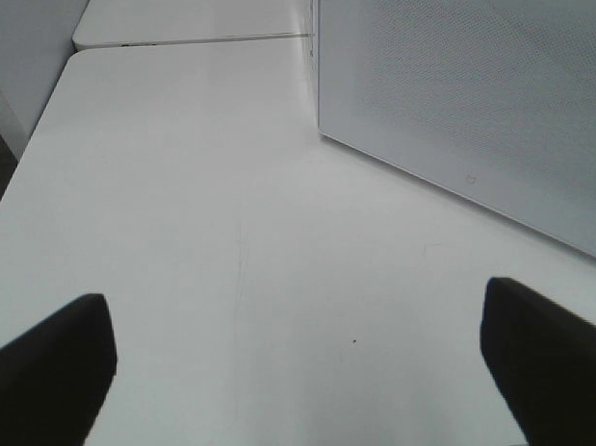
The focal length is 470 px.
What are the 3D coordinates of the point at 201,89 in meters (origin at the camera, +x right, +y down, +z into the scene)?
(-0.128, -0.178, 0.629)

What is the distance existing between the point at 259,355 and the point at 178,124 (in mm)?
323

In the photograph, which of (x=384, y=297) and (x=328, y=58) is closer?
(x=384, y=297)

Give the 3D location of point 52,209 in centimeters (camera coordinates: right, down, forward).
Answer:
(-25.6, -1.5, 50.2)

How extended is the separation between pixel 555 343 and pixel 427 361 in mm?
301

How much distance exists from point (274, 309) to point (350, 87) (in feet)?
0.730

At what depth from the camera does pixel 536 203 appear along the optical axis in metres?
0.413

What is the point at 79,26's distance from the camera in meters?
0.751

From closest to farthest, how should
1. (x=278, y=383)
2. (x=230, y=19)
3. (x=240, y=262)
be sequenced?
(x=278, y=383)
(x=240, y=262)
(x=230, y=19)

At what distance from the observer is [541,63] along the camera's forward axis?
1.061ft

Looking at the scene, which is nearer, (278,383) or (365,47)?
(278,383)

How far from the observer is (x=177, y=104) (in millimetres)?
610

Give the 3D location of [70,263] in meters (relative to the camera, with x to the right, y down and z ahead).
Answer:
(-0.214, 0.038, 0.454)

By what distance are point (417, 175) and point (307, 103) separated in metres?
0.192

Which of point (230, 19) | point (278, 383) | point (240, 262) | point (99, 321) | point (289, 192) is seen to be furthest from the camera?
point (230, 19)

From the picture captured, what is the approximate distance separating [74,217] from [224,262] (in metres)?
0.173

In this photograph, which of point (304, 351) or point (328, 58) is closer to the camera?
point (304, 351)

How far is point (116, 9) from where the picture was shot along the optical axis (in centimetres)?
78.6

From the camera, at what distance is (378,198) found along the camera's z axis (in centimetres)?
48.8

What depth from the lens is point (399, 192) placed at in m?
0.492

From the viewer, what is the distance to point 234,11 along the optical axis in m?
0.765

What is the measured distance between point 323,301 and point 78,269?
0.230m

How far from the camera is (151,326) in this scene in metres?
0.408
